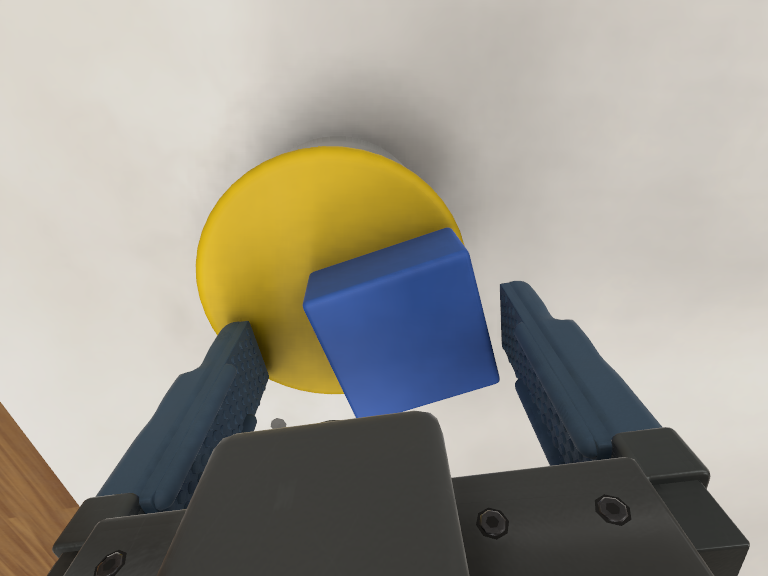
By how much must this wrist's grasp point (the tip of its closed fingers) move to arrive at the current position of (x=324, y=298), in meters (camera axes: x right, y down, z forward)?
(-0.016, -0.014, -0.031)

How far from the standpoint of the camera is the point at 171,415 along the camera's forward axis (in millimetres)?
110

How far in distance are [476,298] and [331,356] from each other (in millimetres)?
52

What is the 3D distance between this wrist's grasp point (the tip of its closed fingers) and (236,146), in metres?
0.124

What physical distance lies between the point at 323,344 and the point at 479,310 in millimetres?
52

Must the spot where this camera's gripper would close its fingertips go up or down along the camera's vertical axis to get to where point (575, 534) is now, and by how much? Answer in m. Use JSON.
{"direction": "down", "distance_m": 0.018}

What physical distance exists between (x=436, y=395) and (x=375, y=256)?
0.055 metres

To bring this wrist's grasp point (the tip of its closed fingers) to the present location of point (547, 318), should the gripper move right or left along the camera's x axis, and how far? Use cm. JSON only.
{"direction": "right", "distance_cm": 5.2}

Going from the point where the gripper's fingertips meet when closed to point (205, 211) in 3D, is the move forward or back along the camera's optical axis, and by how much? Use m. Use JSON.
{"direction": "forward", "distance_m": 0.061}

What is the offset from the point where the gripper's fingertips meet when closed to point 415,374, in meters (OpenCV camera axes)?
(0.013, 0.013, -0.016)

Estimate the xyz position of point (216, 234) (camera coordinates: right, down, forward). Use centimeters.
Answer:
(-5.8, -1.9, 14.0)

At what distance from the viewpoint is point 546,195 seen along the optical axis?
228mm

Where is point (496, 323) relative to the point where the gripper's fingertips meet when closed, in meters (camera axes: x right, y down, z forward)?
(0.076, 0.006, 0.106)

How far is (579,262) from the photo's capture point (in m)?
0.248

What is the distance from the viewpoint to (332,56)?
190 millimetres

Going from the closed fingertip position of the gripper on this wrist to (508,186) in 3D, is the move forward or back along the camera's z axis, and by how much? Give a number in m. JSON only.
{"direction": "forward", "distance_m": 0.066}

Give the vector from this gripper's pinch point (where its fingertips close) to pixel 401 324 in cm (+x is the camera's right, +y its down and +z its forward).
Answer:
(0.8, -0.5, -2.6)

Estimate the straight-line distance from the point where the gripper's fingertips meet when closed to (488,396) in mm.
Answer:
165

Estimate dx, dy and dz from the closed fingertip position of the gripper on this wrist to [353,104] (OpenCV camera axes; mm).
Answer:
(-13, -108, 43)

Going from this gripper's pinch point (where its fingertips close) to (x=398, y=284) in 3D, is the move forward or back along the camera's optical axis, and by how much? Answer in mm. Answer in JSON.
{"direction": "back", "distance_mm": 32}
